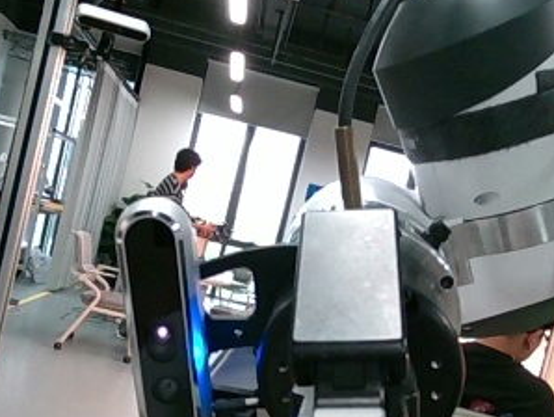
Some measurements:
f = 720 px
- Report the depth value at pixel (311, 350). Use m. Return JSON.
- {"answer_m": 0.164}
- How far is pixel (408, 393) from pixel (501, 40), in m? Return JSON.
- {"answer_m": 0.232}
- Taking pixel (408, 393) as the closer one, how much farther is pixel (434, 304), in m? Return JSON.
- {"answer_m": 0.063}
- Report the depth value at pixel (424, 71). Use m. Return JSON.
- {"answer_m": 0.364}
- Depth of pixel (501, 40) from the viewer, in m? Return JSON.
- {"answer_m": 0.353}
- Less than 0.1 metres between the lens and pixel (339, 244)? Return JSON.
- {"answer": false}
